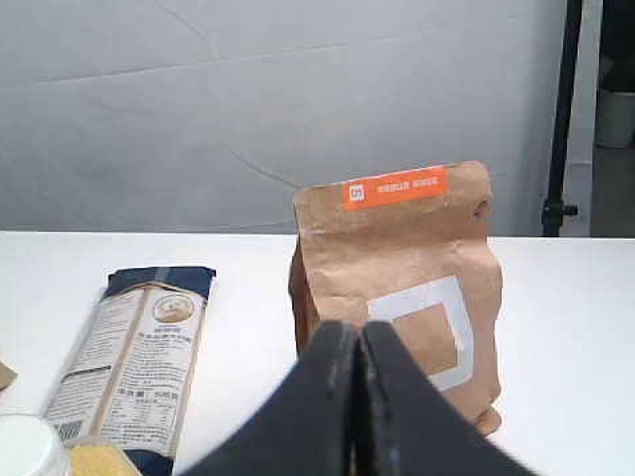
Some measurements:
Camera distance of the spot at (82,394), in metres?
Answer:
0.433 metres.
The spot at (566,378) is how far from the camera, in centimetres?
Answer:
45.8 centimetres.
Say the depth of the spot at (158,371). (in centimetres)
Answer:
45.5 centimetres.
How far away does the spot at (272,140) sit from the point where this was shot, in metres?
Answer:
0.937 metres.
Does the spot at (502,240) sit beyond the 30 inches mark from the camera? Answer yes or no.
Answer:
No.
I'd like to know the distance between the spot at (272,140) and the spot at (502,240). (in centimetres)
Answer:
40.0 centimetres.
